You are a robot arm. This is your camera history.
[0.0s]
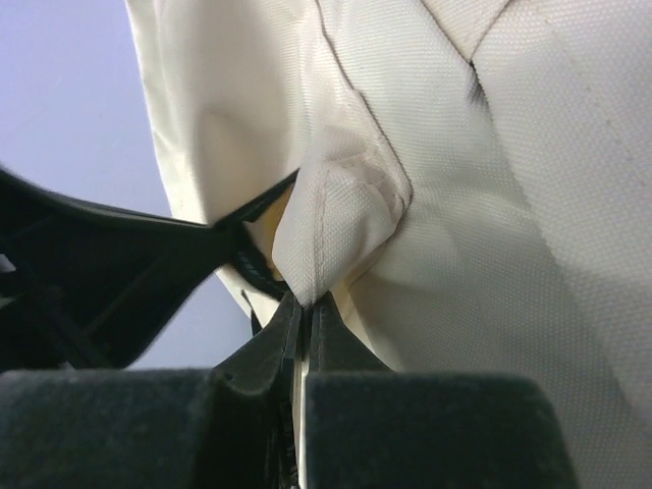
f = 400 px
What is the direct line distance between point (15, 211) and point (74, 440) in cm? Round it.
11
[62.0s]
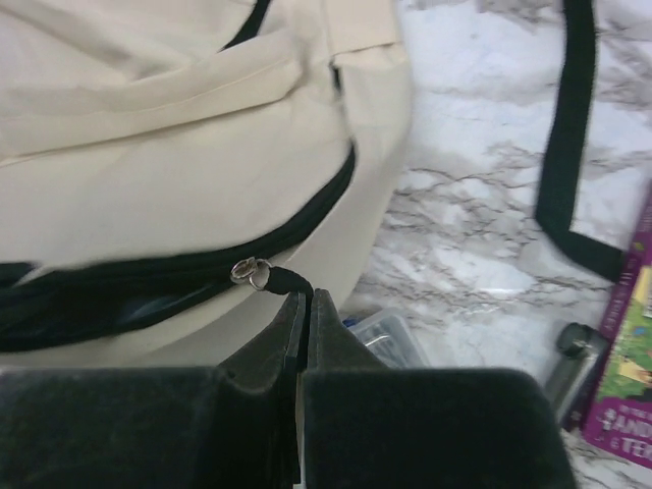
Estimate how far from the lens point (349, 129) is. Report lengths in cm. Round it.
24
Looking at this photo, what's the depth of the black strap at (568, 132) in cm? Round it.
30
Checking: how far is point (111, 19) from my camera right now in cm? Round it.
25
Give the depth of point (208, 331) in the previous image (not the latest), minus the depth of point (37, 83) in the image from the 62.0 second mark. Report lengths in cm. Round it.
34
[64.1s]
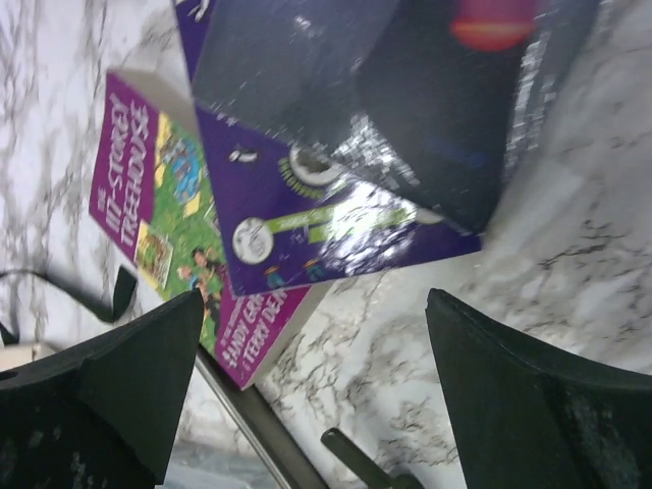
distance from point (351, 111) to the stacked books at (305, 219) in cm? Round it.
6
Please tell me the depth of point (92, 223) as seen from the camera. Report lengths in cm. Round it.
37
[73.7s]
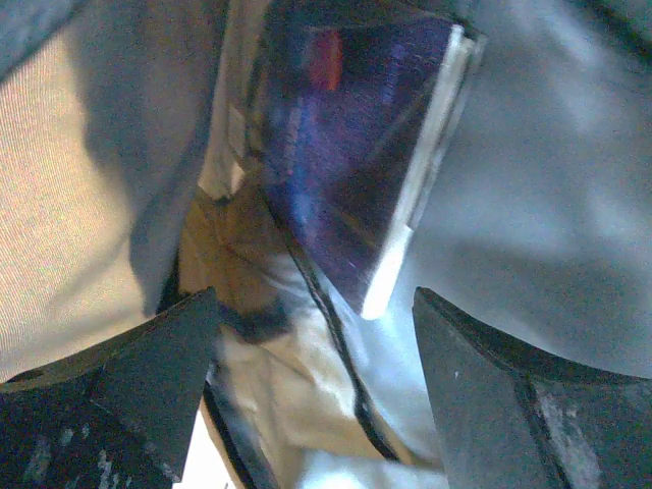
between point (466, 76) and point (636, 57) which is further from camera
point (466, 76)
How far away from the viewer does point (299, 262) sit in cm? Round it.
32
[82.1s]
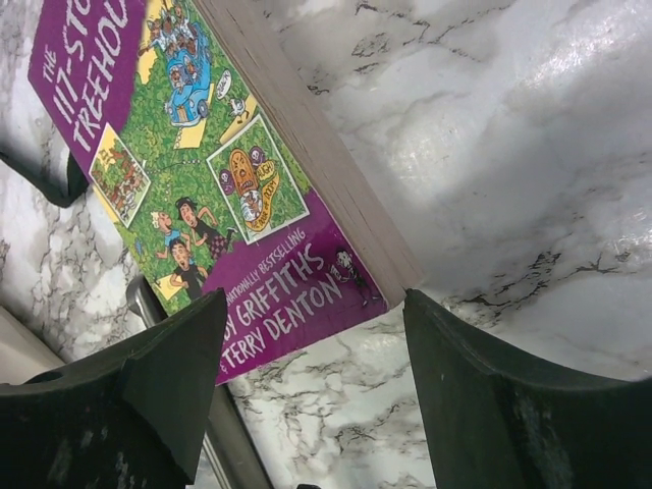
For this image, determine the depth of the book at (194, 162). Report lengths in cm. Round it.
16
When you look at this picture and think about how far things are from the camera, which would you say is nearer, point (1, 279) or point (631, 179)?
point (631, 179)
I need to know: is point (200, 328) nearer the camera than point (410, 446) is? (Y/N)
Y
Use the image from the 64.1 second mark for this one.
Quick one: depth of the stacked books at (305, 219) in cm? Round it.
20
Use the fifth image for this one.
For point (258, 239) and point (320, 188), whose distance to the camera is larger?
point (258, 239)
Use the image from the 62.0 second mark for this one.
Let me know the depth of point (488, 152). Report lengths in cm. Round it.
30
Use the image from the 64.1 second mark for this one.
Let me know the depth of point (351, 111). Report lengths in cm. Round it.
16
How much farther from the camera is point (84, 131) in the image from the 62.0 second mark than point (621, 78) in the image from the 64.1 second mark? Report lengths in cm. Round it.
10
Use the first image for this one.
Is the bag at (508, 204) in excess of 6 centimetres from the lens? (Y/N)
Y
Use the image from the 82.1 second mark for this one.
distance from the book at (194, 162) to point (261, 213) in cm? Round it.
4
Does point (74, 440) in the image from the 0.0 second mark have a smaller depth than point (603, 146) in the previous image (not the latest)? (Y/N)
Y
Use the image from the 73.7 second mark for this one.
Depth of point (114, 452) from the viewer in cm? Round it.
8
